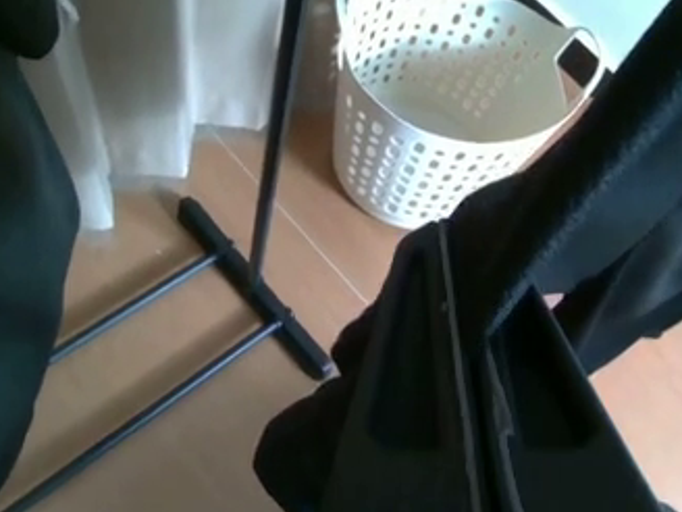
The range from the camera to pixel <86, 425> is 103.5 cm.
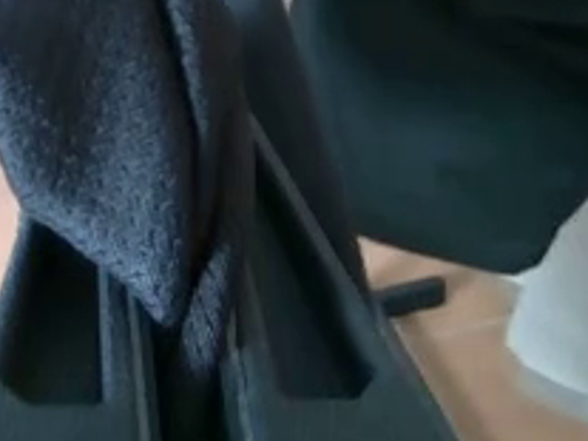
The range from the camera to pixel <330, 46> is 62.1 cm.
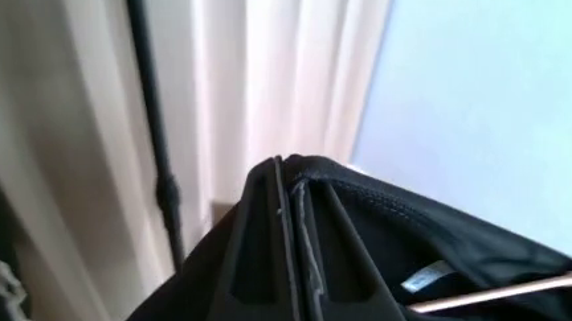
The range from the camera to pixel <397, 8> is 132.4 cm.
